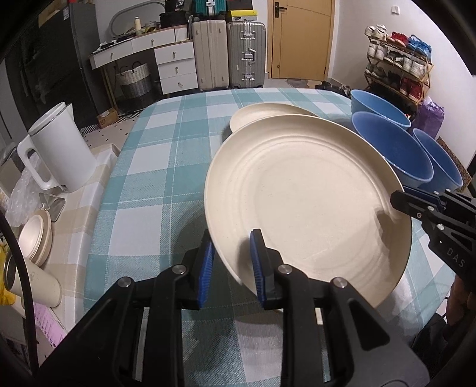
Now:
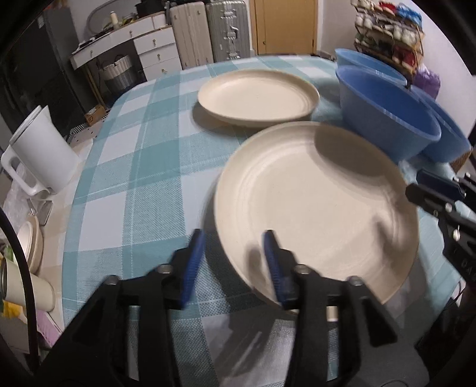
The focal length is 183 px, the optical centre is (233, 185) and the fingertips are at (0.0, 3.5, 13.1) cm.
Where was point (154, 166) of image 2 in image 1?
[190, 185]
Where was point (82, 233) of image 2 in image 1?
[112, 239]
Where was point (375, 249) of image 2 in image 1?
[366, 256]
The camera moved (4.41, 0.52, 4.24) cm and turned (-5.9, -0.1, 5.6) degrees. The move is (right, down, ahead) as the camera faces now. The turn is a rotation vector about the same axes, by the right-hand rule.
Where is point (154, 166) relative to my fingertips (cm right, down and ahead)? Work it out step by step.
In image 1: (190, 185)
Lens distortion: too large to triangulate
Depth ~ 24.8 cm
Right of the camera ~ -11.5 cm
Down from the camera ~ -2.7 cm
Offset = (right, down, depth) - fingertips = (-11.5, -2.7, 24.8) - (0.0, 3.5, 13.1) = (-11.5, -6.2, 11.7) cm
Between the fingers? no
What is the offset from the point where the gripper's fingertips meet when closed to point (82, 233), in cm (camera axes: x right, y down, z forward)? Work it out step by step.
In image 1: (112, 239)
Lens distortion: too large to triangulate
Depth ~ 18.9 cm
Right of the camera ~ -21.8 cm
Down from the camera ~ 7.0 cm
Offset = (right, down, depth) - fingertips = (-21.8, 7.0, 18.9) - (0.0, 3.5, 13.1) = (-21.8, 3.5, 5.8) cm
Between the fingers? no
